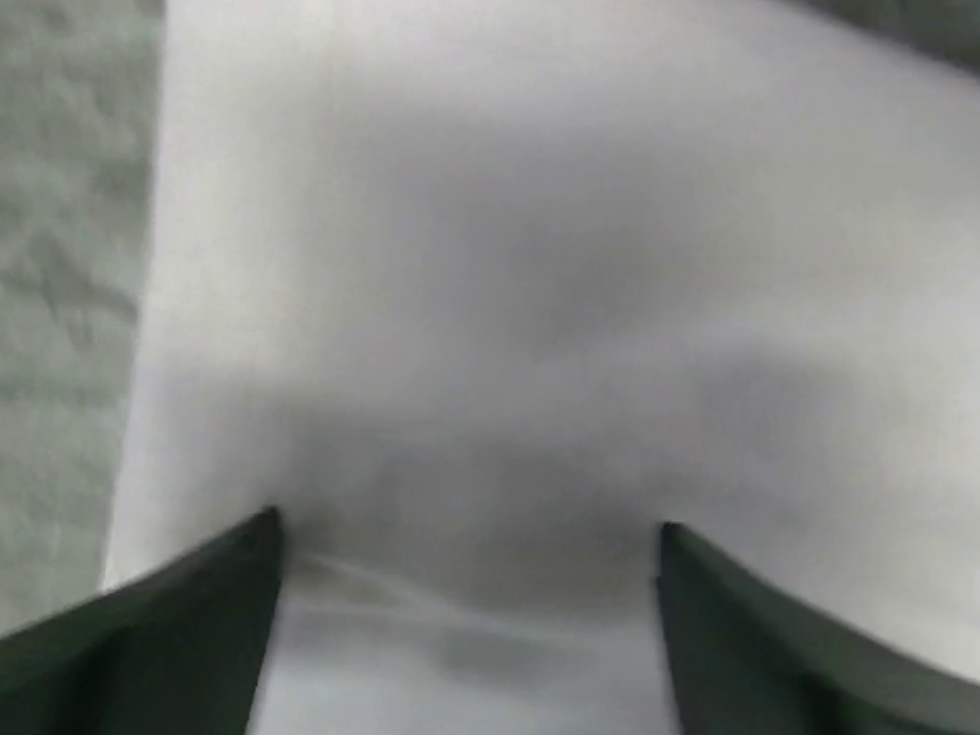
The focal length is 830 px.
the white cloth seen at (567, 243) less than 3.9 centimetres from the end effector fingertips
No.

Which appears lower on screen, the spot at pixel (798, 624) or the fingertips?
The spot at pixel (798, 624).

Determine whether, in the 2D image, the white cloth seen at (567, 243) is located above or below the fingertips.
Above.

